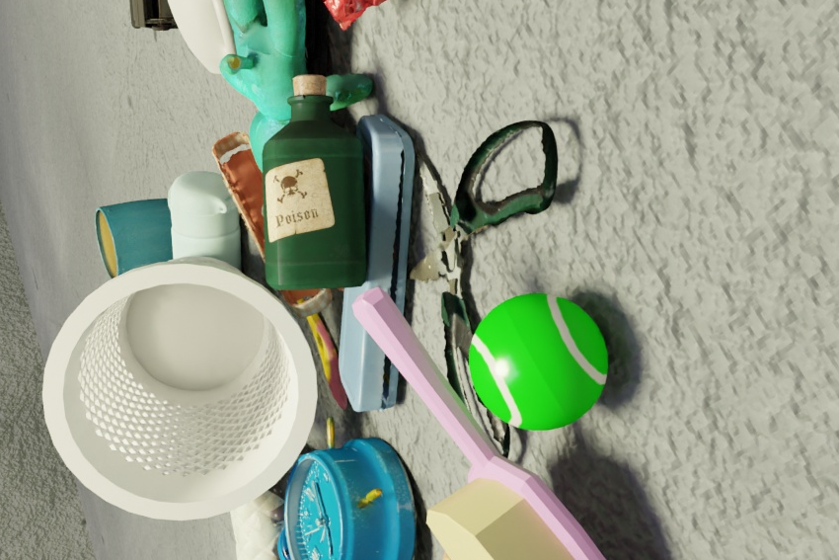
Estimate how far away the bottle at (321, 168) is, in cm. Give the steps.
Opposite edges: (310, 73), (317, 289)
Physical span across the view ≈ 13.5 cm
Span in the image = √((317 − 310)² + (289 − 73)²) = 216 px
Focal length ≈ 910 px
Depth = focal length × physical span ÷ span in the image = 910 × 13.5 ÷ 216 = 56.9 cm
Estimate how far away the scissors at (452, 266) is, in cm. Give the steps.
Opposite edges: (529, 121), (501, 453)
Physical span across the view ≈ 18.4 cm
Span in the image = √((529 − 501)² + (453 − 121)²) = 333 px
Depth = focal length × physical span ÷ span in the image = 910 × 18.4 ÷ 333 = 50.3 cm
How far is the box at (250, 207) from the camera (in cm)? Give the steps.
Opposite edges: (224, 137), (316, 313)
Physical span across the view ≈ 15.6 cm
Span in the image = √((316 − 224)² + (313 − 137)²) = 199 px
Depth = focal length × physical span ÷ span in the image = 910 × 15.6 ÷ 199 = 71.3 cm
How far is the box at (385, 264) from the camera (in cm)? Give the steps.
Opposite edges: (389, 116), (365, 412)
Physical span across the view ≈ 20.0 cm
Span in the image = √((389 − 365)² + (412 − 116)²) = 297 px
Depth = focal length × physical span ÷ span in the image = 910 × 20.0 ÷ 297 = 61.3 cm
